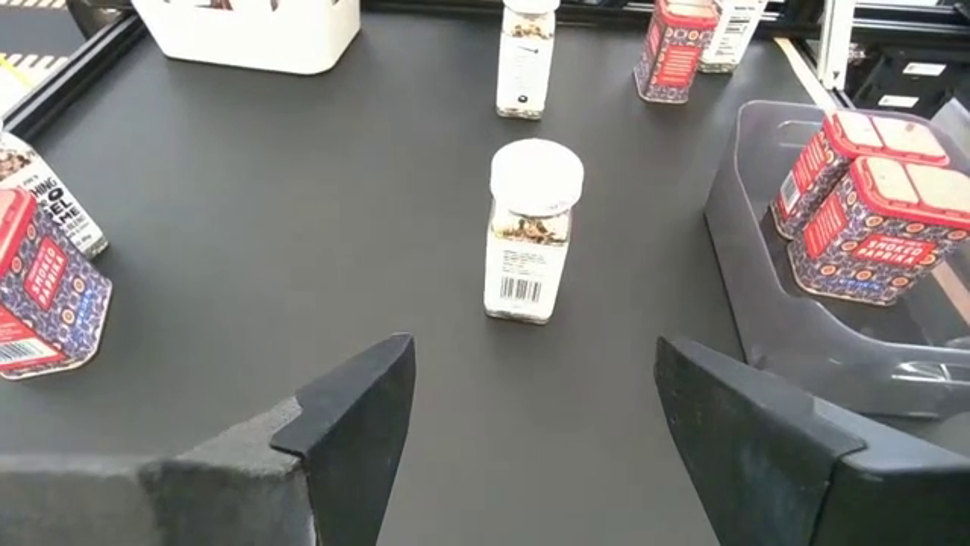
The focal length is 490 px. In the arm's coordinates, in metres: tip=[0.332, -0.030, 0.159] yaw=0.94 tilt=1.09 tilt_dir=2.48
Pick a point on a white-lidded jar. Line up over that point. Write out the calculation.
White-lidded jar: at (529, 229)
Where the gripper would land: below the image
Gap right in the image ≈ 0.014 m
Gap up in the image ≈ 0.124 m
Image right, in the arm's axes = (cos(yaw), sin(yaw)) = (cos(0.94), sin(0.94)) = (0.590, 0.808)
Image up, in the arm's axes = (-sin(yaw), cos(yaw)) = (-0.808, 0.590)
Move = gap right × image right + gap up × image up = 0.014 × (0.590, 0.808) + 0.124 × (-0.808, 0.590) = (-0.092, 0.084) m
New position = tip + move = (0.332, -0.030) + (-0.092, 0.084) = (0.240, 0.054) m
Distance to move = √((-0.092)² + 0.084²) = 0.125 m
Lined up before the move (within 0.02 m)? 0.125 ≥ 0.02, so no
